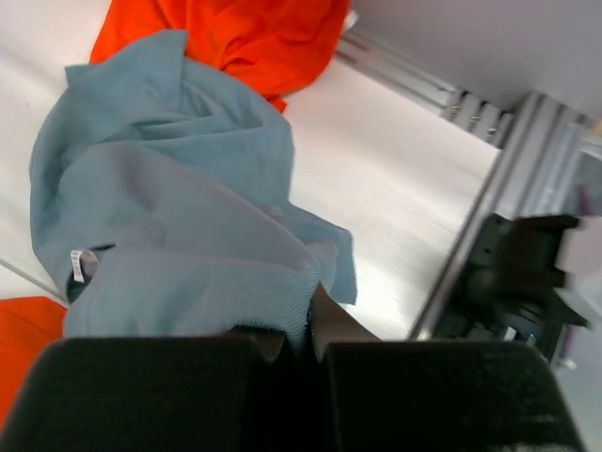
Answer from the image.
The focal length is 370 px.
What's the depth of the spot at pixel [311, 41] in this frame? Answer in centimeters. Maybe 48.4 cm.
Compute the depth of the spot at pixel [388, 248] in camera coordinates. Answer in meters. 0.419 m, roughly.
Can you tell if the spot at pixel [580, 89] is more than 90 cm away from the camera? No.
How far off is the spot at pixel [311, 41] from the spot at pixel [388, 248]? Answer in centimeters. Roughly 29.0 cm in a straight line.
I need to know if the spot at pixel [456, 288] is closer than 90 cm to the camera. Yes.
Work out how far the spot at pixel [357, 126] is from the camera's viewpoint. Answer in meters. I'd say 0.471 m.
